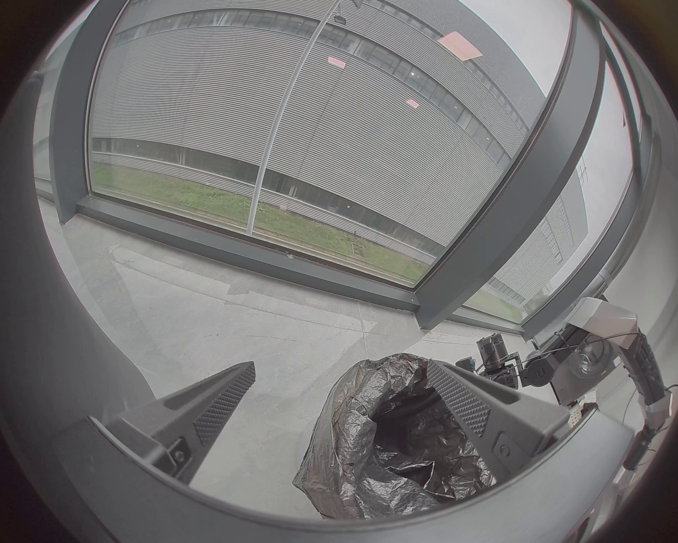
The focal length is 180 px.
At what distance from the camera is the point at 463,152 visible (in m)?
0.393

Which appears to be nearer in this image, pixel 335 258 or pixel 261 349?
pixel 261 349

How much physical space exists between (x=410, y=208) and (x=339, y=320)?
1.293 feet

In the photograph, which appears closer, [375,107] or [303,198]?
[375,107]

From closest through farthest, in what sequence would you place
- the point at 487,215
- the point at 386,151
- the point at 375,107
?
the point at 375,107, the point at 386,151, the point at 487,215

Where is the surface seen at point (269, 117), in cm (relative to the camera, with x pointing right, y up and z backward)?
(-15.8, 35.7, -32.7)

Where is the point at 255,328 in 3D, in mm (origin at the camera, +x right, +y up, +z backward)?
(-195, -130, -396)

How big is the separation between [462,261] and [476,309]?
58.6 cm

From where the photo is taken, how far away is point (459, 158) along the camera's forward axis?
0.407 m

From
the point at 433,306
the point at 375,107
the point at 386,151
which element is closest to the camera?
the point at 375,107

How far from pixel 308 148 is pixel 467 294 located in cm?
64.1

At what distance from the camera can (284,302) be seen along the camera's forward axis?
489 mm

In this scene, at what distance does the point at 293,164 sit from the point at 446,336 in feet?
2.730

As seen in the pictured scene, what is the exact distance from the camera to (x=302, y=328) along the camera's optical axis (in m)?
0.453

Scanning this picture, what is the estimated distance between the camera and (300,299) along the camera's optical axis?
51.8cm

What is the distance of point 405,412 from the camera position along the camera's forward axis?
238 mm

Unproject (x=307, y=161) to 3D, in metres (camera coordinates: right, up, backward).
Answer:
(-0.077, 0.274, -0.408)

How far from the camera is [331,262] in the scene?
61.3 centimetres

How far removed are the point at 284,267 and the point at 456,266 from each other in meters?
0.569

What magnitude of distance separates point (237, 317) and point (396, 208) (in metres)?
0.516

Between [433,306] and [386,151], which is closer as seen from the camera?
[386,151]

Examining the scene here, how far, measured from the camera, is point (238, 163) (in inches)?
15.30

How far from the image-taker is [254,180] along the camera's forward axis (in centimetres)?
42.3
